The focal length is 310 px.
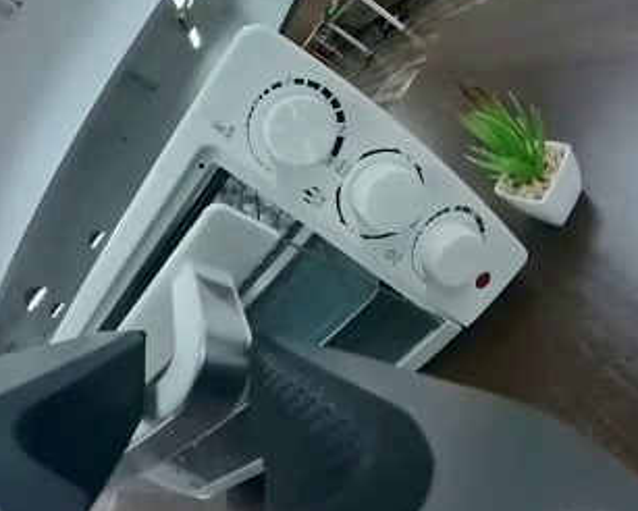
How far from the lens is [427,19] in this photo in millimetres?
2827

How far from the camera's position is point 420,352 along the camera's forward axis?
272mm

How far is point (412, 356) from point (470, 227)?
0.118m

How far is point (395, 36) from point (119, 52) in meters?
3.163

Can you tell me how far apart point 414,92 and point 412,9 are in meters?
3.781

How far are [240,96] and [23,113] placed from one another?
3.087 m

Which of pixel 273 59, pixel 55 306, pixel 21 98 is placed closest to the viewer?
pixel 273 59

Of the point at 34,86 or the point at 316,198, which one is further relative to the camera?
the point at 34,86

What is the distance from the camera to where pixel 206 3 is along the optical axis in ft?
10.651

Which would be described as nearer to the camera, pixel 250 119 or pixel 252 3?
pixel 250 119

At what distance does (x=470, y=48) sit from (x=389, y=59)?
10.901 feet

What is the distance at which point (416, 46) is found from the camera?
110.05 inches

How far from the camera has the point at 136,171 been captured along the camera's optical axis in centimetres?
385.3

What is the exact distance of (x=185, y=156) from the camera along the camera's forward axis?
15.9 cm

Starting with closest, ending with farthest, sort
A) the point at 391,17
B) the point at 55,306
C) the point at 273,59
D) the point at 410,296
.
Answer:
1. the point at 273,59
2. the point at 410,296
3. the point at 391,17
4. the point at 55,306

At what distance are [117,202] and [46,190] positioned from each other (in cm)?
196.2

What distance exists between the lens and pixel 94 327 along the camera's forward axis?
0.686 feet

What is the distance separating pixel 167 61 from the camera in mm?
3407

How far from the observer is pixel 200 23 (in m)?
3.345

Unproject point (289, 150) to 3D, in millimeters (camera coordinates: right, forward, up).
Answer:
(-13, 152, 52)

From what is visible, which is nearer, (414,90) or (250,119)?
(250,119)

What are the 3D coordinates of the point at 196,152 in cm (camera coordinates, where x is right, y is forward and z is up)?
(-6.6, 15.9, 5.7)

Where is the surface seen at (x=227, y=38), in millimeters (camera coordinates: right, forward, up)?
(-1078, 3562, 2984)
